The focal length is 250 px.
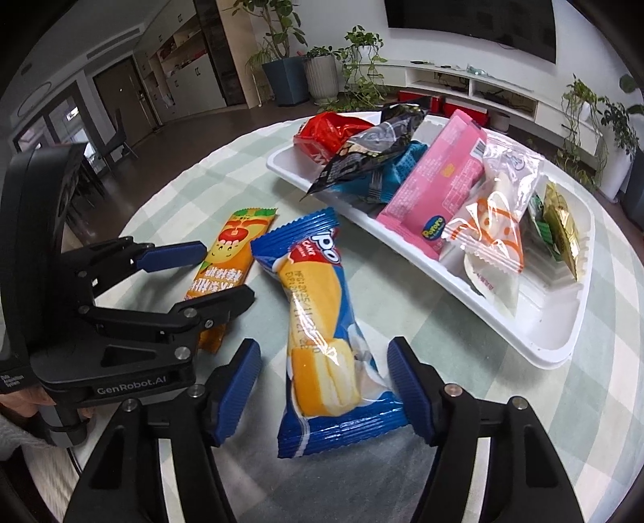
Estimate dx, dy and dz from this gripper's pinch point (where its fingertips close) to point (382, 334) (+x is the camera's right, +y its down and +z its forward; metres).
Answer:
(0.032, -0.005, 0.003)

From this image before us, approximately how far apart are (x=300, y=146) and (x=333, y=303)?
15.8 centimetres

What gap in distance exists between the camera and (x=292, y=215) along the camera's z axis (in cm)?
20.3

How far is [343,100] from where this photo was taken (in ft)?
5.578

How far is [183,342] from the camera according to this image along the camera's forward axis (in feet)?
0.317

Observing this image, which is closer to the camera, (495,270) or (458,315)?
(495,270)

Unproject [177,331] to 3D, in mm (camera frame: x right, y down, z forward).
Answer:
(-69, 25, 101)

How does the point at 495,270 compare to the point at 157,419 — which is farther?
the point at 495,270

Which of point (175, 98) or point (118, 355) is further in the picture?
point (175, 98)

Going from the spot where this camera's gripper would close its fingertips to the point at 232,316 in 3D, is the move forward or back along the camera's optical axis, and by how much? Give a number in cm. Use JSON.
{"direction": "forward", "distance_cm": 2.0}

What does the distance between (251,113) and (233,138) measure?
71.9cm

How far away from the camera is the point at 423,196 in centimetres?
14.0

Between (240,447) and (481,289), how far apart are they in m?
0.150

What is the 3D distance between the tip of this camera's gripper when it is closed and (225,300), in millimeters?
65

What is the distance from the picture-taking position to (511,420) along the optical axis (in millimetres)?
53

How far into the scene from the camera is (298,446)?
85 millimetres

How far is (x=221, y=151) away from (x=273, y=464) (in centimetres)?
39.7

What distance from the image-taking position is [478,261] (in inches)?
4.21

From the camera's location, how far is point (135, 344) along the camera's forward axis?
3.15 inches

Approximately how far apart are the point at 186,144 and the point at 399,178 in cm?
278.5

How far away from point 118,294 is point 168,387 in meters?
0.183

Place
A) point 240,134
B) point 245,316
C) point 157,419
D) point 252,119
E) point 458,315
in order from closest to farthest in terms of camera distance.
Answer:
1. point 157,419
2. point 458,315
3. point 245,316
4. point 240,134
5. point 252,119

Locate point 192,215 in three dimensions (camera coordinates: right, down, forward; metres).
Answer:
(-0.142, -0.069, 0.236)

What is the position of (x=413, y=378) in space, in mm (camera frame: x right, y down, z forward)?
(34, 38, 84)

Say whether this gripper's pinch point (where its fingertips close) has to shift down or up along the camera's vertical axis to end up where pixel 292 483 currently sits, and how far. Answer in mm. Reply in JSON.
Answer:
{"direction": "down", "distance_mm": 65}

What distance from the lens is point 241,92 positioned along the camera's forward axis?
2.208m

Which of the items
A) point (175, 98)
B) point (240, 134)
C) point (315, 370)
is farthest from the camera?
point (175, 98)
